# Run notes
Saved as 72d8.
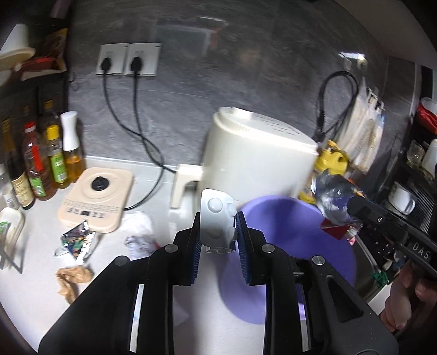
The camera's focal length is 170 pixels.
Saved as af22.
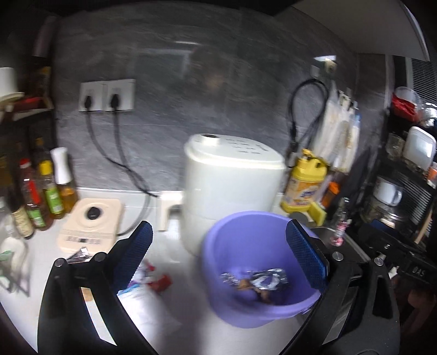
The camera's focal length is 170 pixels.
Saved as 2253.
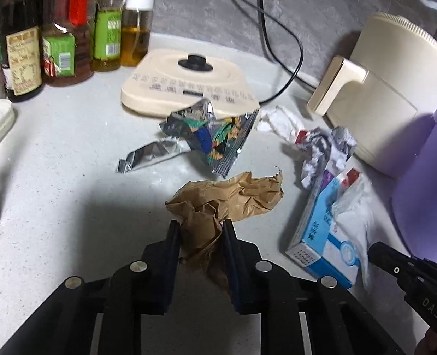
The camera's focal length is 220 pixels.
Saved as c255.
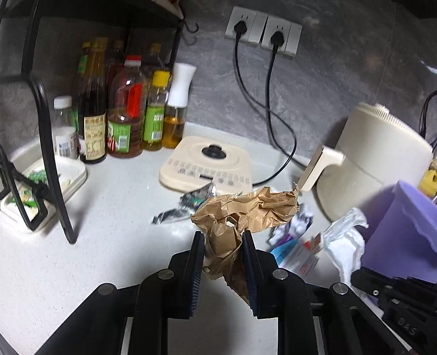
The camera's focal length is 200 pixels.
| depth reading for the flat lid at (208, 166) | 0.39 m |
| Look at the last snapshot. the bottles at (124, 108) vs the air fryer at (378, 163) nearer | The air fryer |
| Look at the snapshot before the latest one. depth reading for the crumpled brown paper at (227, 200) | 0.14 m |
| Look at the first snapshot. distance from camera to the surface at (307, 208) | 0.26 m |
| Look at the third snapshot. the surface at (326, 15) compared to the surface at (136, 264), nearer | The surface at (136, 264) |
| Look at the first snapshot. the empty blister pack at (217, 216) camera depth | 0.11 m |
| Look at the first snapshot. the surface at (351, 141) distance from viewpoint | 0.43 m |
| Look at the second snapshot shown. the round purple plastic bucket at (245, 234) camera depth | 0.30 m |
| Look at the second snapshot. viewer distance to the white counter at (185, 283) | 0.30 m |
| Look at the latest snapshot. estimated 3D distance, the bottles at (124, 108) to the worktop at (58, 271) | 0.31 m |
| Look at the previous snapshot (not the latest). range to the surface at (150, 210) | 0.15 m |
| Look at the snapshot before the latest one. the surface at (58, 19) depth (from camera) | 0.17 m |
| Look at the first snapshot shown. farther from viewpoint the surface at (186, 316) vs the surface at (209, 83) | The surface at (209, 83) |
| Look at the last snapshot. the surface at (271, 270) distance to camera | 0.08 m |
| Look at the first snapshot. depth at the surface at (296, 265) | 0.07 m |
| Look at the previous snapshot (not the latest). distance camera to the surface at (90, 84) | 0.26 m |
